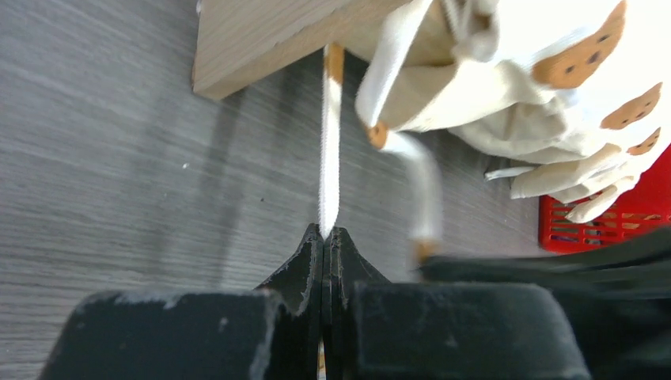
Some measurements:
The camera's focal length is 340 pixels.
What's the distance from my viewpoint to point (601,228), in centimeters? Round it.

Estimated at 54 cm.

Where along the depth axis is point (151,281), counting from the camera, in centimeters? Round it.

17 cm, roughly.

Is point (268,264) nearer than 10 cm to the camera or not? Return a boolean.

False

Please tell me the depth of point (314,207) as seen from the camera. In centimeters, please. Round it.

The camera is 24 cm from point (314,207).

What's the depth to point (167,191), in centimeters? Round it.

17 cm from the camera.

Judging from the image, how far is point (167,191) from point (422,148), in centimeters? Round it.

They're about 25 cm apart.

